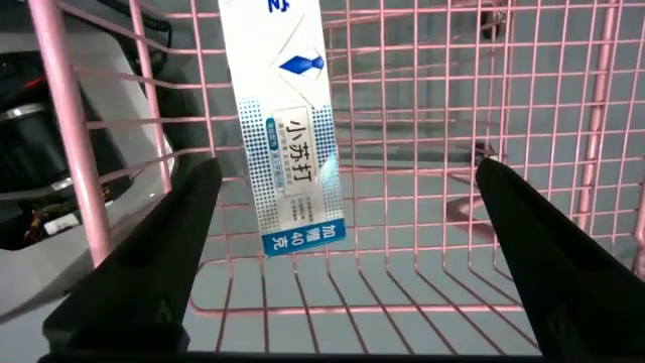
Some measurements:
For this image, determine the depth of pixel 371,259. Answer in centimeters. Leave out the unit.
91
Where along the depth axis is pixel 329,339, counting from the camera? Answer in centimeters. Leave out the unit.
98
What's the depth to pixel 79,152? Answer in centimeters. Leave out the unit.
13
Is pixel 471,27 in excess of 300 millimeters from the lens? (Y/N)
Y
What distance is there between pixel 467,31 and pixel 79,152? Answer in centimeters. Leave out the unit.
89
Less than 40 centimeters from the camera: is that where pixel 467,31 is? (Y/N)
N
